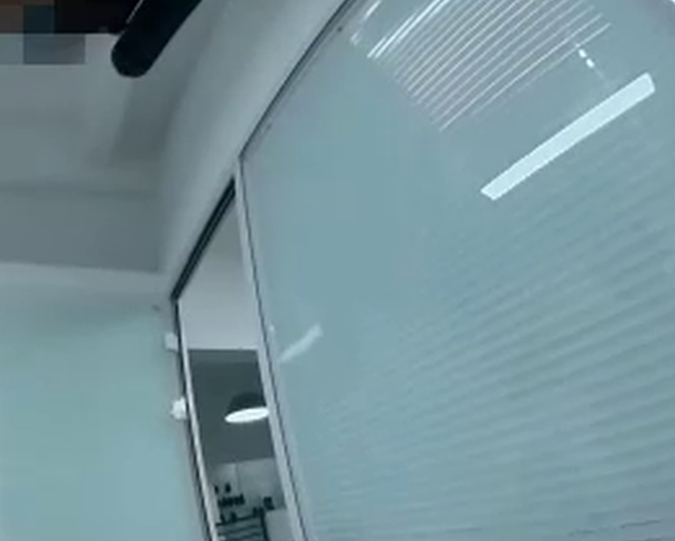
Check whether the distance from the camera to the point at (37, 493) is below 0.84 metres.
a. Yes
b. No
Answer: b
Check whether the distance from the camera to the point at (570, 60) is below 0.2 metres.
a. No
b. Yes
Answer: a
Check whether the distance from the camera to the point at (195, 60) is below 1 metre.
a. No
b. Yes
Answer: a
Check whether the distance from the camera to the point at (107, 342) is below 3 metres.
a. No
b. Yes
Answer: b
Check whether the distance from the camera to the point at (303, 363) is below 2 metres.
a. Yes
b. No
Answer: a
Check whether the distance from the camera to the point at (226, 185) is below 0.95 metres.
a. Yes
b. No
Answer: b
